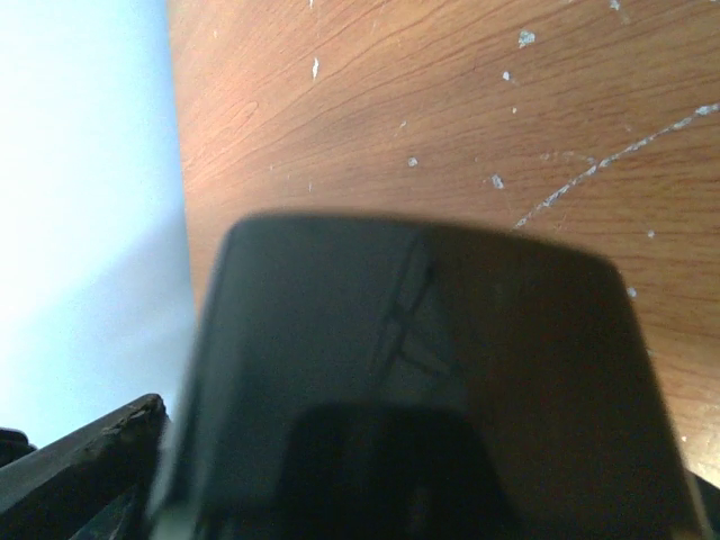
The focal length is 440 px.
### how much farther is the surface at 504,137 compared to the surface at 698,82
Report lengths in centimetres. Roughly is fine.
5

### I'd like the distance from the camera to the surface at 516,225. Report lengths in centimetres. Roughly is fine.
15

### In terms of distance from the camera, does the surface at 360,177 exceed the surface at 79,149?
No.

### Let me check the distance from the surface at 516,225 to the surface at 360,177. Report lengths in centimetres. Roughly is fine.
10

